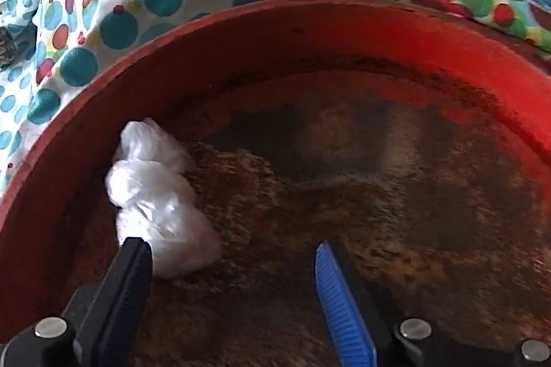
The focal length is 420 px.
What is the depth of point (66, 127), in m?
0.183
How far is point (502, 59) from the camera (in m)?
0.202
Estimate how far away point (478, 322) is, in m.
0.155
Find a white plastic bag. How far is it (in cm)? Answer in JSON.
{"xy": [145, 185], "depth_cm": 16.3}
